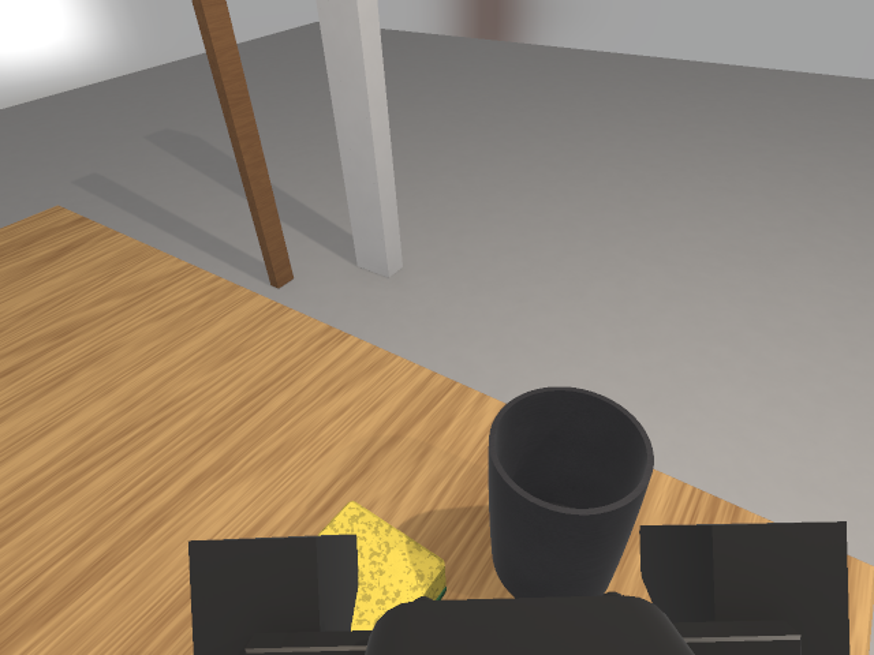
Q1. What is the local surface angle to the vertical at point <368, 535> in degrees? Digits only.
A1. 90

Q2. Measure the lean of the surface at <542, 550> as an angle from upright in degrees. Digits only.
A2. 1

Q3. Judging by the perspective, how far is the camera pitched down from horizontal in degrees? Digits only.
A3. 39

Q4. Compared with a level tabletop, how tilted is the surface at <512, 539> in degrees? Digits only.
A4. 88

